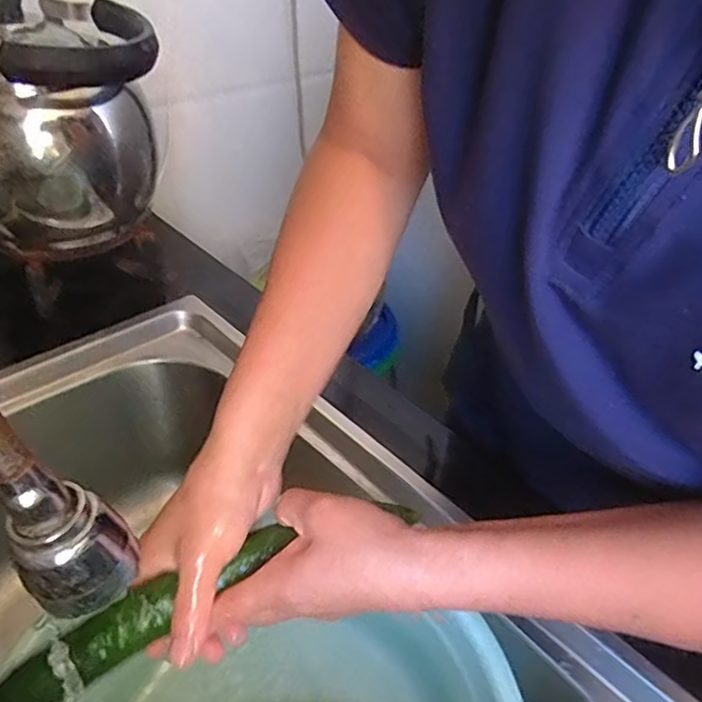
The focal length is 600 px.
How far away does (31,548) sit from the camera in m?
0.194

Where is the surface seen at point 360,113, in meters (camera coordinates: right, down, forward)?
(0.005, -0.128, 0.339)

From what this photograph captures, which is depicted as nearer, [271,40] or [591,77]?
[591,77]

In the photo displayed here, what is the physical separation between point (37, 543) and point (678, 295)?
0.232 meters

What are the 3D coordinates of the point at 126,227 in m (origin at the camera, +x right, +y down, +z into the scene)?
(-0.229, -0.124, 0.622)

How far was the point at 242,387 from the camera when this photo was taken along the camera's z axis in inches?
13.57

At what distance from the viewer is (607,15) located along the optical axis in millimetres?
196

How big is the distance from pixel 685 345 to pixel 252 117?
0.848m

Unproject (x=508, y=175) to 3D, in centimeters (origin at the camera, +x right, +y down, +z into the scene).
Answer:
(6.2, -6.8, 24.2)

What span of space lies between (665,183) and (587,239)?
35mm

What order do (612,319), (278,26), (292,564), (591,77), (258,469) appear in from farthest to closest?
(278,26) → (258,469) → (292,564) → (612,319) → (591,77)

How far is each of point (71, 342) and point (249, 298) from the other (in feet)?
0.661

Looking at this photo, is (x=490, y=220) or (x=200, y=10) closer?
(x=490, y=220)

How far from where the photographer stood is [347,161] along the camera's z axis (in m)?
0.362

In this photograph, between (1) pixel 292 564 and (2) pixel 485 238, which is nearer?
(2) pixel 485 238

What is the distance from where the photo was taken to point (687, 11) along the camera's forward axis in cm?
17.9

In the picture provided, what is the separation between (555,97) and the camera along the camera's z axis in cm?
21.5

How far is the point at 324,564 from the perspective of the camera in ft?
0.961

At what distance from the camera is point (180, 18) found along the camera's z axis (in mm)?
800

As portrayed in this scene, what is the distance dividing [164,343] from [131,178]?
0.531 feet

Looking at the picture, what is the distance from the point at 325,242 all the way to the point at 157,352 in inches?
12.34

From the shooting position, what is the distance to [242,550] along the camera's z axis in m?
0.333

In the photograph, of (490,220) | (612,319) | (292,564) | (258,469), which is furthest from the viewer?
(258,469)
